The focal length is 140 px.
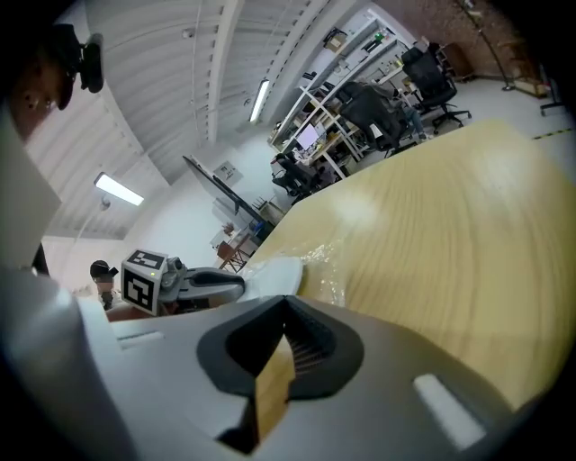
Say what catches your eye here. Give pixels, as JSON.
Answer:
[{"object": "film", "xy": [325, 266]}]

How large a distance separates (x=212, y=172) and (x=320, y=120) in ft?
8.498

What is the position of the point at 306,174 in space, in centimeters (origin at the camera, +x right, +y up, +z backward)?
(32.6, 92.2, -221.0)

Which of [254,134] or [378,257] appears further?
[254,134]

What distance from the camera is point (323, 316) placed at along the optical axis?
8.0 cm

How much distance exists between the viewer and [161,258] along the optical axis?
17.4 cm

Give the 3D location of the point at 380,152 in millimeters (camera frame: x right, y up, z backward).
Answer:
(1665, 1360, -1977)

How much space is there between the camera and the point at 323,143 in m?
2.064

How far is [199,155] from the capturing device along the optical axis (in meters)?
2.623

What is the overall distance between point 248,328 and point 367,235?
0.486 feet

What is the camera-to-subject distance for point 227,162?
2.893 meters

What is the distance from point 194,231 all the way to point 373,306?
321.1 centimetres

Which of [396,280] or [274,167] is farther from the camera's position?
[274,167]

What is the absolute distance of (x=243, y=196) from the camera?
2984 mm

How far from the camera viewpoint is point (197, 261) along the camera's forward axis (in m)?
2.519

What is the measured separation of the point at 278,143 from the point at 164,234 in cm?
369.8

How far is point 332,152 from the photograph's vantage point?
2953 millimetres

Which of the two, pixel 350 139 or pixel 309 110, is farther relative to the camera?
pixel 309 110
